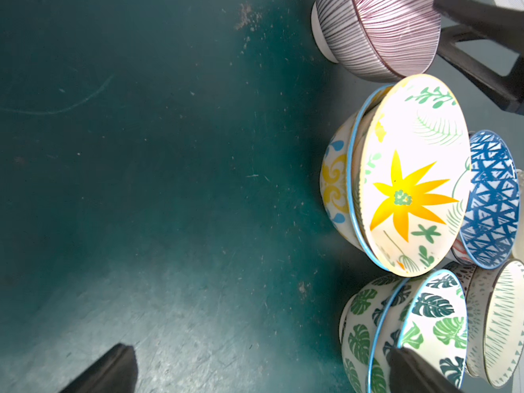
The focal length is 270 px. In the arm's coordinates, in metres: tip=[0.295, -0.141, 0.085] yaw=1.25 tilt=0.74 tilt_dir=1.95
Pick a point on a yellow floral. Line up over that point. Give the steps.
Yellow floral: pixel (410, 177)
Where the gripper would land: (191, 302)
Error right in the image: about 0.167 m
Error up in the image: about 0.074 m
Image right, in the arm's axes = (cos(yaw), sin(yaw)) = (cos(1.25), sin(1.25)) = (0.315, 0.949)
Image up, in the arm's axes = (-sin(yaw), cos(yaw)) = (-0.949, 0.315)
Move = error right * image right + error up * image up = 0.167 * (0.315, 0.949) + 0.074 * (-0.949, 0.315) = (-0.018, 0.182) m
Goal = tip + move = (0.295, -0.141) + (-0.018, 0.182) = (0.277, 0.041) m
Distance to move = sqrt((-0.018)^2 + 0.182^2) = 0.183 m
Lined up before the move (within 0.02 m)? 0.183 >= 0.02, so no
